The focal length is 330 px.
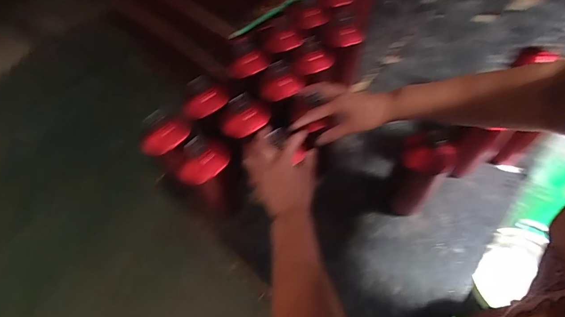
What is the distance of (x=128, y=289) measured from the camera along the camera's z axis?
1.78 m

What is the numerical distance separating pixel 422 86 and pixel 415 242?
0.983 ft

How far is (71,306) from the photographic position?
1.66m

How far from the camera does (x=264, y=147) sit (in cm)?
51.3

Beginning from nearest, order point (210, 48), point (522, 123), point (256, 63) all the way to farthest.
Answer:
point (522, 123)
point (256, 63)
point (210, 48)

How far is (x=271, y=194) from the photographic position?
0.48 meters

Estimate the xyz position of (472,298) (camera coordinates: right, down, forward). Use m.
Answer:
(0.309, 0.229, 0.540)

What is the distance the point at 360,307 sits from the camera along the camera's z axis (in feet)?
1.80

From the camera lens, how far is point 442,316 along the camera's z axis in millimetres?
533

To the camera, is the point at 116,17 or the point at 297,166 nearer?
the point at 297,166

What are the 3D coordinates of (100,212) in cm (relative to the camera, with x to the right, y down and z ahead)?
(-113.2, 33.5, 206.9)

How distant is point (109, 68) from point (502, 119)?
164.0 cm

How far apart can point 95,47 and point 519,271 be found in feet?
6.59

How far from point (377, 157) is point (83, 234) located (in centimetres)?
196.3

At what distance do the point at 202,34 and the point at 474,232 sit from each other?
1.00m

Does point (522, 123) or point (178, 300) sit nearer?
point (522, 123)

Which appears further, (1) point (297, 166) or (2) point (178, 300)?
(2) point (178, 300)

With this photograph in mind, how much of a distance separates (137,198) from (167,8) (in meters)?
1.26

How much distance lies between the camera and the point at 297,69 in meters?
0.63

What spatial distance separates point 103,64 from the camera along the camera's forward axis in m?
1.55

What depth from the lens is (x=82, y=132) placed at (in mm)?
1905

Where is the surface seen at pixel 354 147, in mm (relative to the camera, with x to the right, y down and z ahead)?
(157, -24, 726)

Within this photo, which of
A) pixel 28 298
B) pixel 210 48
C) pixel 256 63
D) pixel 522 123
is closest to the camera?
pixel 522 123
